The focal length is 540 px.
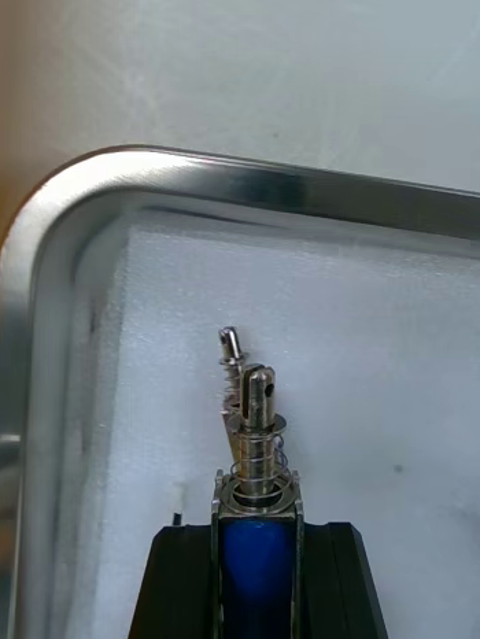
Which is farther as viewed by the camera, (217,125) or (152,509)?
(152,509)

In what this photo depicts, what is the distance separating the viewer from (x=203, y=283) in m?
0.169

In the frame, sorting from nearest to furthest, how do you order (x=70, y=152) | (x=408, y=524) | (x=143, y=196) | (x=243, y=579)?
(x=243, y=579)
(x=143, y=196)
(x=70, y=152)
(x=408, y=524)

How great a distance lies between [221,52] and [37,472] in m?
0.136

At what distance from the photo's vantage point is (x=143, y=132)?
162 millimetres

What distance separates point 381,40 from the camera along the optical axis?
0.154m

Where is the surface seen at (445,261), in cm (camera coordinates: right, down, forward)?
(6.4, -1.8, 16.6)

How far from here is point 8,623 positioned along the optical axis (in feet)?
0.546

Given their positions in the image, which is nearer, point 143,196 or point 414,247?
point 143,196

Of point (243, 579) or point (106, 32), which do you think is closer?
point (243, 579)

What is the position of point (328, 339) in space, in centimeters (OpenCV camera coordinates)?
(2.8, 0.6, 17.2)

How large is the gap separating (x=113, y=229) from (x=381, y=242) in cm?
8.2

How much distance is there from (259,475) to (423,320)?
9.3cm

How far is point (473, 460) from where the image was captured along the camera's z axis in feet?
0.589

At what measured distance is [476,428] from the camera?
177mm

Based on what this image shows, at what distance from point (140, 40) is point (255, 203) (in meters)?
0.066

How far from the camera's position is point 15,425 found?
0.152 meters

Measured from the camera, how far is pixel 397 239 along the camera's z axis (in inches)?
6.43

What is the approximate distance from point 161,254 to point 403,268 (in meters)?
0.076

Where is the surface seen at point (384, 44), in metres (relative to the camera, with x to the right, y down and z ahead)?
(0.043, -0.082, 0.154)

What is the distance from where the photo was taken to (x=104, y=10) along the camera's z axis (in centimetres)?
15.5

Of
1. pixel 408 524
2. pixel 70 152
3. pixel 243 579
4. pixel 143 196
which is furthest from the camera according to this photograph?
pixel 408 524

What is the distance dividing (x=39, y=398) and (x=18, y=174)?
0.224ft
